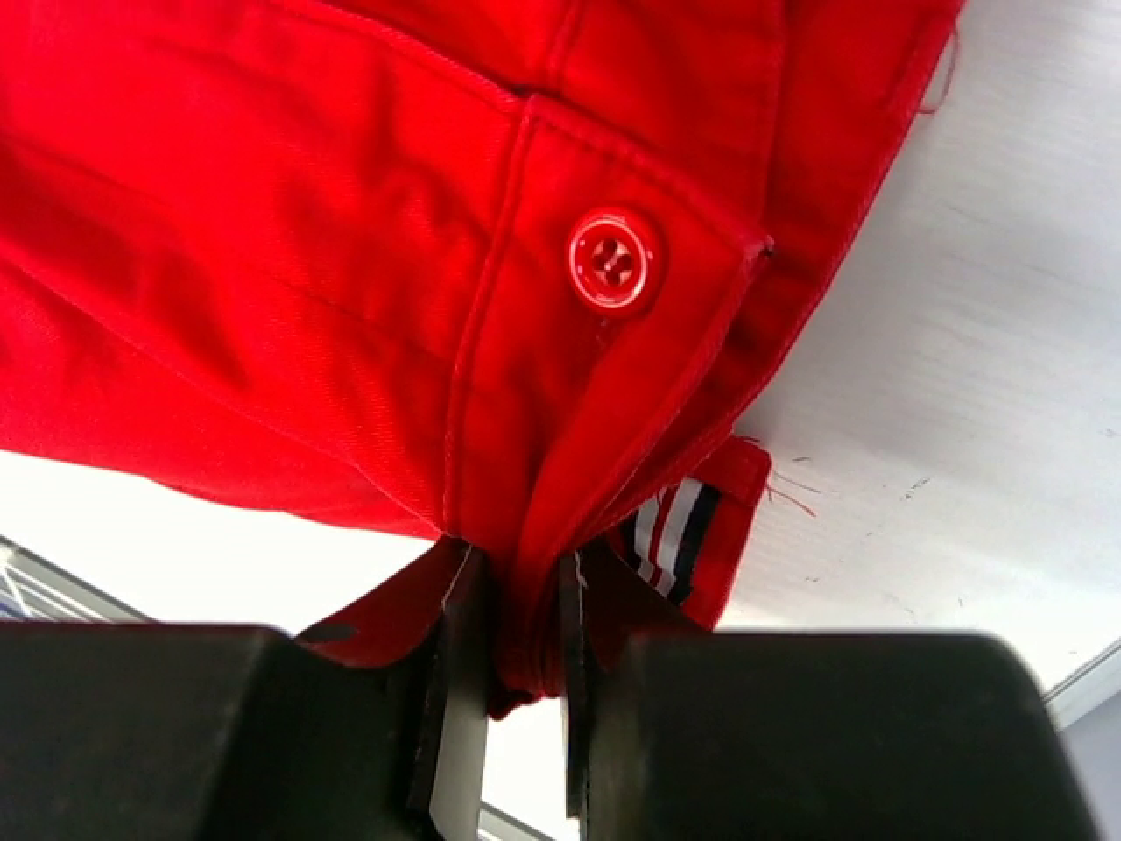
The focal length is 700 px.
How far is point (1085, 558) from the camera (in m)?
0.146
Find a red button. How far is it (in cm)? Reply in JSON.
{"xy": [613, 244], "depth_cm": 11.6}
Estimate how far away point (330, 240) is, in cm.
13.4
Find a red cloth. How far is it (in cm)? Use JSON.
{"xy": [289, 214], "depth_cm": 13.4}
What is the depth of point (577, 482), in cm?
11.4
